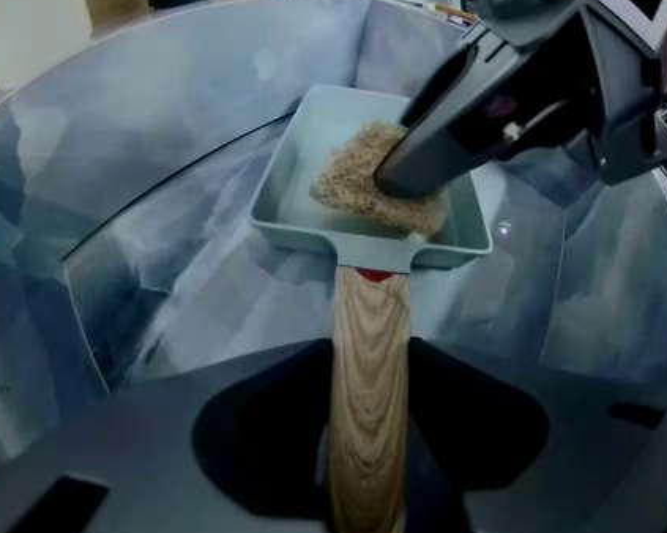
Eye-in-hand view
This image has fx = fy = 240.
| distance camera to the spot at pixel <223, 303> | 16 cm. |
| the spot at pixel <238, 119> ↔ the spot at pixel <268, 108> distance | 4 cm. |
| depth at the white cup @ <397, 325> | Not in frame. |
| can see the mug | No. |
